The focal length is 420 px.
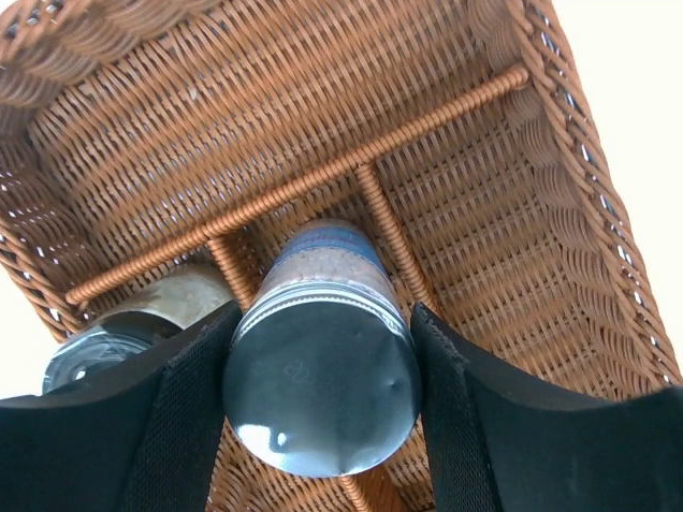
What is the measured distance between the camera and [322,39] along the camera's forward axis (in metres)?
0.233

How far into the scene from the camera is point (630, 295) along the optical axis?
21.5cm

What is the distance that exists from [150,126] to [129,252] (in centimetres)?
8.1

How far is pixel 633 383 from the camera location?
0.248 metres

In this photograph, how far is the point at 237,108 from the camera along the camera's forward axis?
0.244 m

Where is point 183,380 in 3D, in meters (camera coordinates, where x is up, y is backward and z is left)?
(-0.027, -0.089, 0.034)

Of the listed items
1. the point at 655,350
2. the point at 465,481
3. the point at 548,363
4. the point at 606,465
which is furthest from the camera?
the point at 548,363

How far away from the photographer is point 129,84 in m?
0.241

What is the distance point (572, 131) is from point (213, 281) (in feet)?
0.668

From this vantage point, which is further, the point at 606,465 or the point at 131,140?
the point at 131,140

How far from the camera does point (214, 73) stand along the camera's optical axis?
24.0 cm

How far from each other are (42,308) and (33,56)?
12.8cm

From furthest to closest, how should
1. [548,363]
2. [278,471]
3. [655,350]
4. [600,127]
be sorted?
[278,471] > [548,363] > [600,127] > [655,350]

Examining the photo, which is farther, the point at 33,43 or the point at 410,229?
the point at 410,229

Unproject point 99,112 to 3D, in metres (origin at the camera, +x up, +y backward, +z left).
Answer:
(0.085, -0.247, 0.143)

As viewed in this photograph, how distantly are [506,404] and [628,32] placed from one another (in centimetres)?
26.9

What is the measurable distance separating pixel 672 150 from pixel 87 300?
351mm

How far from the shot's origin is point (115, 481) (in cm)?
6.6

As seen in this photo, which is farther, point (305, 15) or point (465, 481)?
point (305, 15)

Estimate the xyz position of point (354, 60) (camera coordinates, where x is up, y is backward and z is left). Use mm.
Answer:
(110, -238, -8)

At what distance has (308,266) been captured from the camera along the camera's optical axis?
0.439ft

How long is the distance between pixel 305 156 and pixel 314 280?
14.9 cm

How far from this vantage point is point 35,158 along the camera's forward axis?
0.824 feet
